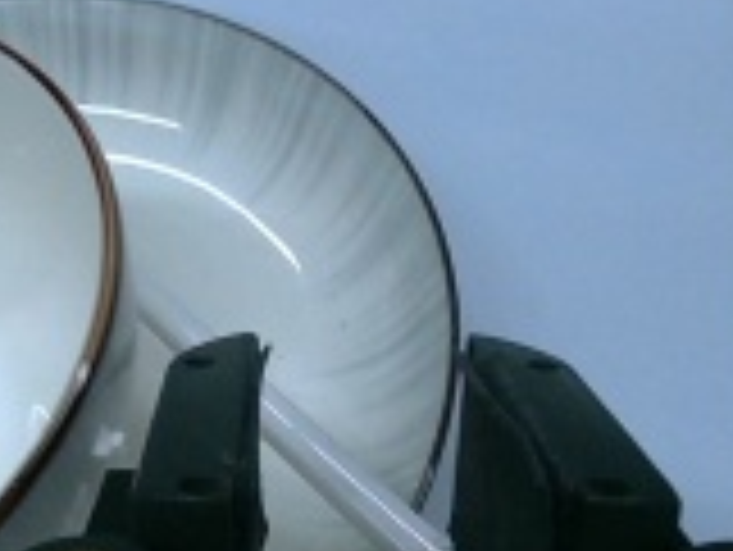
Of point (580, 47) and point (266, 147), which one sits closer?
point (266, 147)

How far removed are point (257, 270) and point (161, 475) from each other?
13.2cm

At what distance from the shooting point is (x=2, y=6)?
0.223m

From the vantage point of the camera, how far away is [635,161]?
243 mm

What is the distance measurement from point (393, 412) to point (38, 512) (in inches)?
3.06

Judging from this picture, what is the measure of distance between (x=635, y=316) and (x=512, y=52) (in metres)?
0.085

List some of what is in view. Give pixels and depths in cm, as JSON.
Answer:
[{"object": "ribbed plate", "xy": [316, 179], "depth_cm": 20.8}]

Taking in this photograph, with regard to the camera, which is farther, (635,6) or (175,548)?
(635,6)

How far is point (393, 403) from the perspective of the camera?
175mm

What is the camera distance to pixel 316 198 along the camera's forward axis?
20.7 cm

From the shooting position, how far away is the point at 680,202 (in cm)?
23.6

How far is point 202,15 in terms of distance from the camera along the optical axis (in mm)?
218

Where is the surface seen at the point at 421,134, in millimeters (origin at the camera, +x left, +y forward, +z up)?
(-12, 246, 33)

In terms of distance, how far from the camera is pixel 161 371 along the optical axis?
0.629ft

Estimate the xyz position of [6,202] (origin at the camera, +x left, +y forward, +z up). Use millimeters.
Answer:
(60, 162, 12)

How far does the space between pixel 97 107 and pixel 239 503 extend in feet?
0.552

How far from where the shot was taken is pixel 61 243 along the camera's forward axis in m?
0.156

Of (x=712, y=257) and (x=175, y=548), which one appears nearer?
(x=175, y=548)
